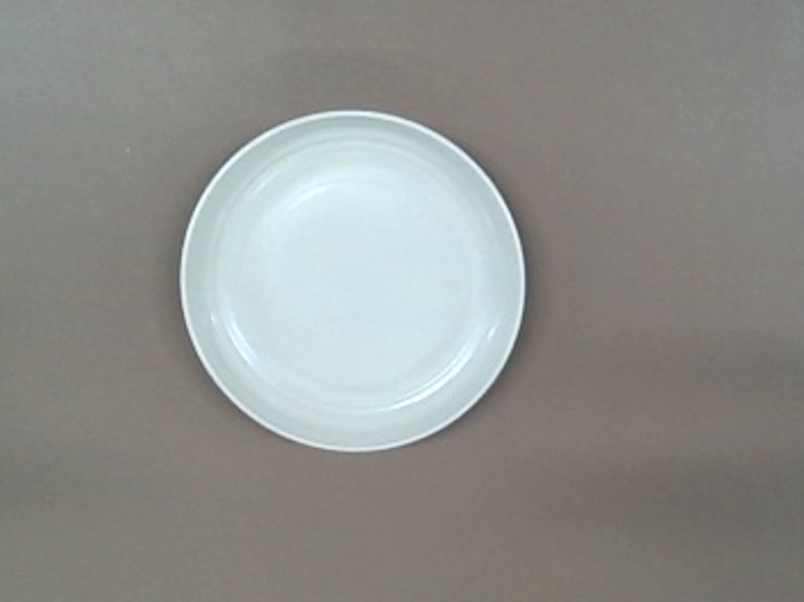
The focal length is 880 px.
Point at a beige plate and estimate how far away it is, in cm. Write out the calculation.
Pixel: (353, 280)
Edge pixels: (180, 281), (525, 281)
Size in the image = 525 - 180 = 345 px
True size ≈ 20.1 cm
Depth = focal length * true size / size in the image = 880 * 20.1 / 345 = 51.3 cm
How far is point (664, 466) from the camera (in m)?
0.556
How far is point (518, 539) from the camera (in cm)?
56.6
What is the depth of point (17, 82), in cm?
50.8
